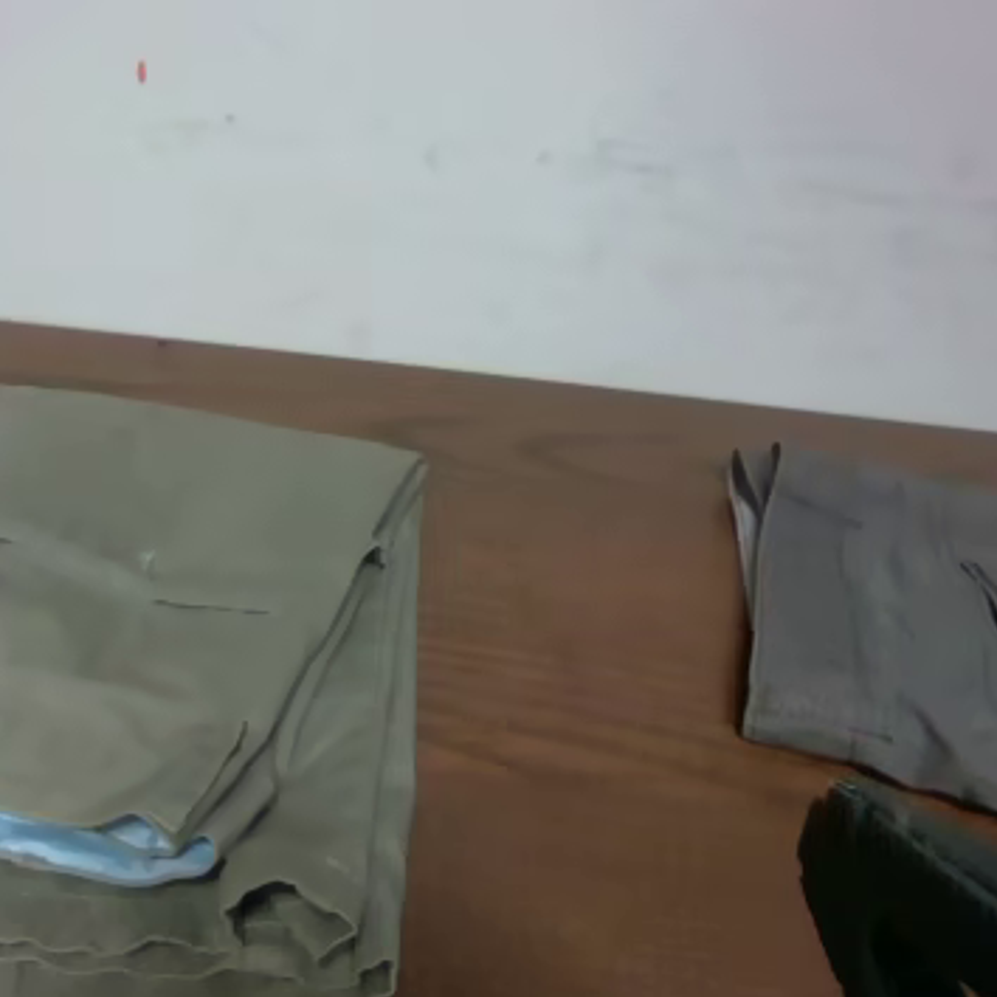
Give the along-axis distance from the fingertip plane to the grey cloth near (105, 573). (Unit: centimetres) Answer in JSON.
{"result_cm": 23.1}
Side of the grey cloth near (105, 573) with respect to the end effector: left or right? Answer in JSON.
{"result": "left"}
